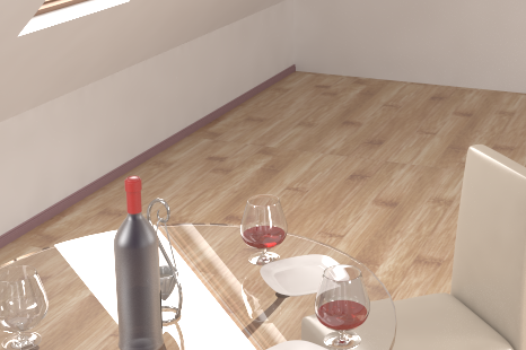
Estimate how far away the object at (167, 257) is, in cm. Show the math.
Edges: (156, 198), (174, 322)
True span ≈ 31.9 cm
Span in the image = sqrt((174 - 156)^2 + (322 - 198)^2) = 125 px
Focal length ≈ 1000 px
Distance from the camera = focal length * true span / span in the image = 1000 * 31.9 / 125 = 255.2 cm
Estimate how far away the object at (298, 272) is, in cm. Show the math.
Edges: (260, 273), (337, 261)
True span ≈ 21.6 cm
Span in the image = sqrt((337 - 260)^2 + (273 - 261)^2) = 78 px
Distance from the camera = focal length * true span / span in the image = 1000 * 21.6 / 78 = 276.9 cm
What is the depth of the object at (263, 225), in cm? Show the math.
Edges: (264, 194), (264, 264)
True span ≈ 20.3 cm
Span in the image = 264 - 194 = 70 px
Distance from the camera = focal length * true span / span in the image = 1000 * 20.3 / 70 = 290.0 cm
